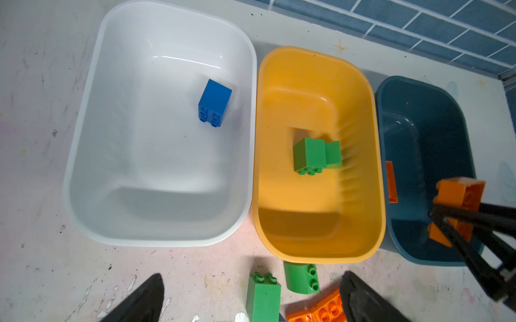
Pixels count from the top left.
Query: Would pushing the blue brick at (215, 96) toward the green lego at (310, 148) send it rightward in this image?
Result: Yes
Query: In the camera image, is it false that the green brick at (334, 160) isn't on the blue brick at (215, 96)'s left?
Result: No
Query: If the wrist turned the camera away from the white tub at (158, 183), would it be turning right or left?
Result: Right
